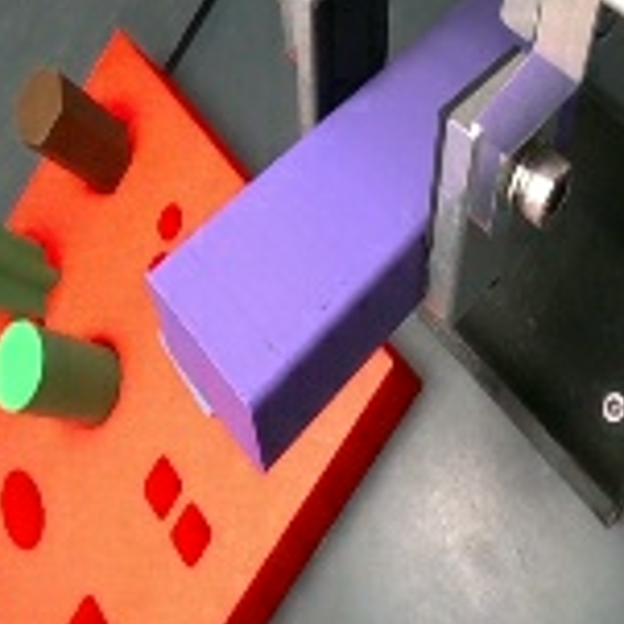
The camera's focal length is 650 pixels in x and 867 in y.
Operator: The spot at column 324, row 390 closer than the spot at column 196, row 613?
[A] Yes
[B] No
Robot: A
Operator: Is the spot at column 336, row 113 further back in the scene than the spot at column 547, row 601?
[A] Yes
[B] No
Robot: B
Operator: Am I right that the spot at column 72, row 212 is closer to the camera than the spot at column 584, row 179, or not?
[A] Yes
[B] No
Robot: B
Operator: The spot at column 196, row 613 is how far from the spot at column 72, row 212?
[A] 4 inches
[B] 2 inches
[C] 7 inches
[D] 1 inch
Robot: C
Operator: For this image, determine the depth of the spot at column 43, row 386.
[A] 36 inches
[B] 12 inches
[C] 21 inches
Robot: B
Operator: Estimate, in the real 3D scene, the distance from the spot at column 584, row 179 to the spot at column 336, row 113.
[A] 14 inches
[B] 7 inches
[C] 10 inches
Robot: B
